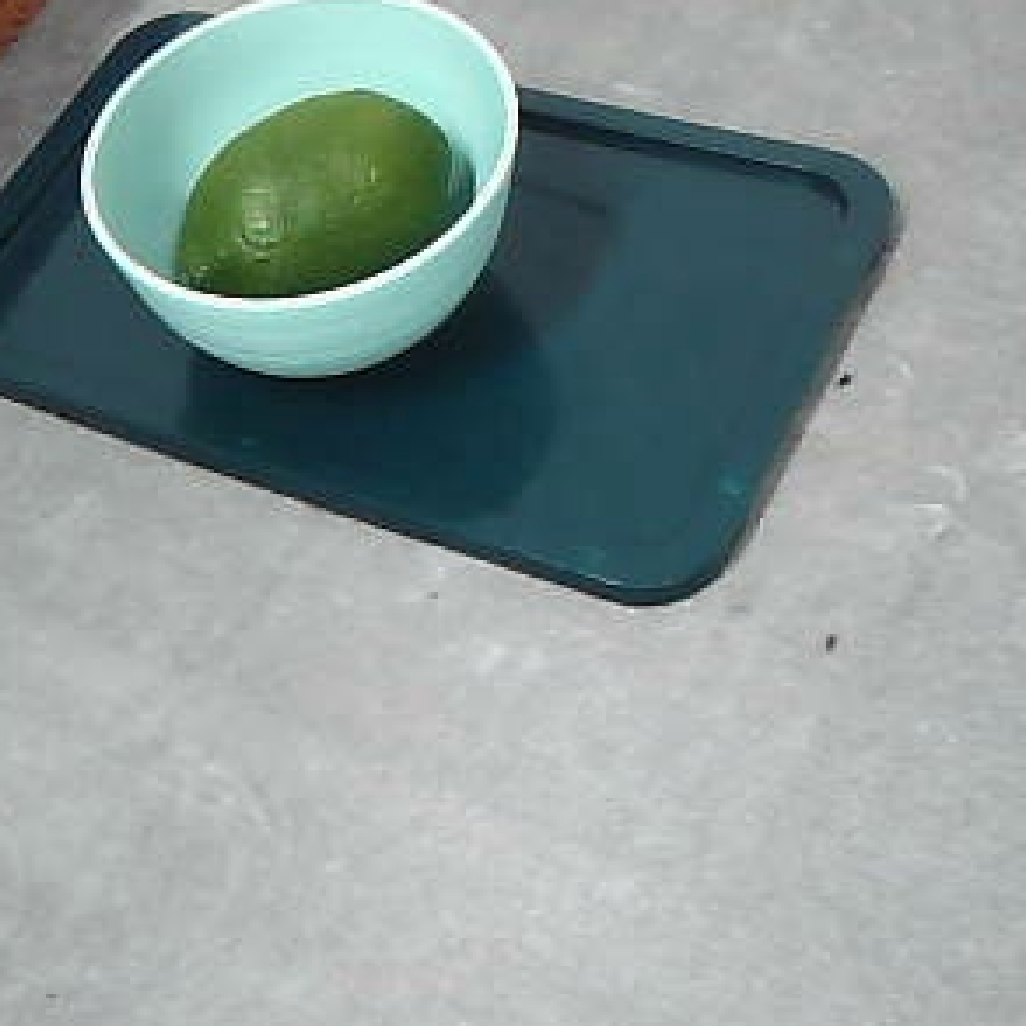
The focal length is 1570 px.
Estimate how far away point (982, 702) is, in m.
0.387
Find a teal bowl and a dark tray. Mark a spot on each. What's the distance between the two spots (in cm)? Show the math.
Teal bowl: at (288, 330), depth ≈ 41.4 cm
Dark tray: at (705, 323), depth ≈ 45.2 cm
Offset in the image plane ≈ 11.7 cm
Depth offset = 45.2 − 41.4 = 3.8 cm
Distance = √(offset in the image plane² + depth offset²) = √(11.7² + 3.8²) = 12.3 cm
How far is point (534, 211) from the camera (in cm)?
48.4
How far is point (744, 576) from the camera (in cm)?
41.4
